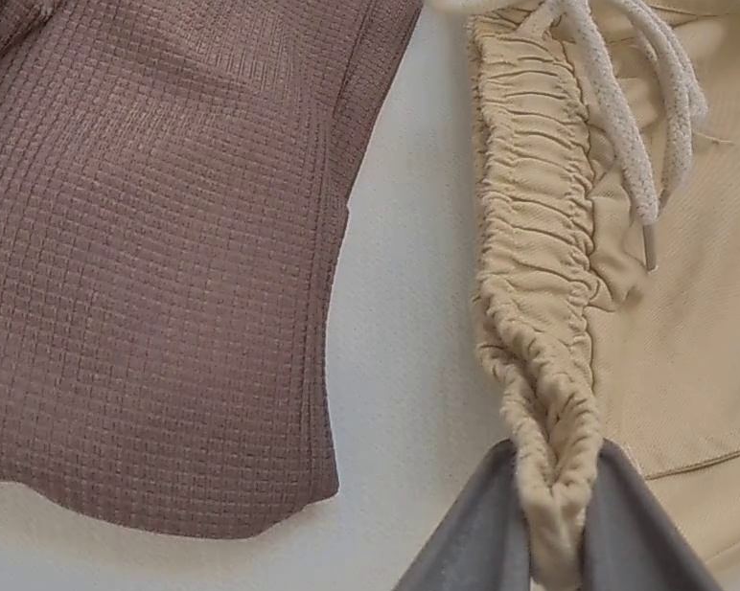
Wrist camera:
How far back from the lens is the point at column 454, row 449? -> Depth: 13.3cm.
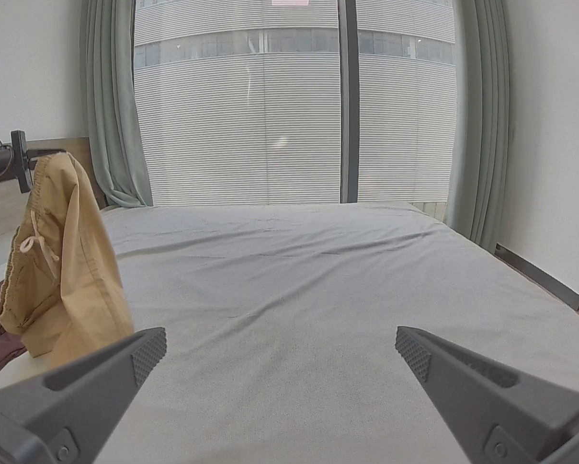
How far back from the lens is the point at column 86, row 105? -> Depth: 111.9cm.
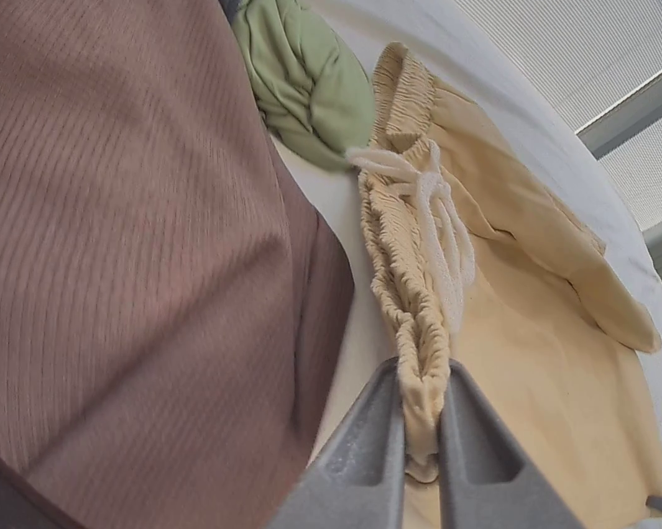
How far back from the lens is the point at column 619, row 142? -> Depth: 92.4cm.
